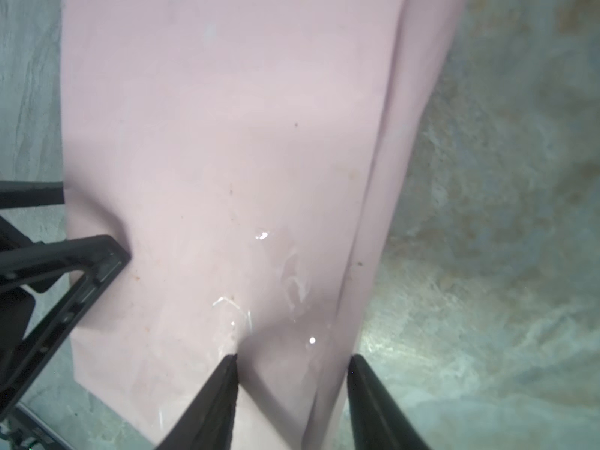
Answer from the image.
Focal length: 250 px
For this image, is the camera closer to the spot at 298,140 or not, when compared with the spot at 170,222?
yes
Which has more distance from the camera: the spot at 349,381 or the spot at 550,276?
the spot at 550,276
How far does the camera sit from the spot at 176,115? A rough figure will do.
9cm
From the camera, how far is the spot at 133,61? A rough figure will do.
10cm
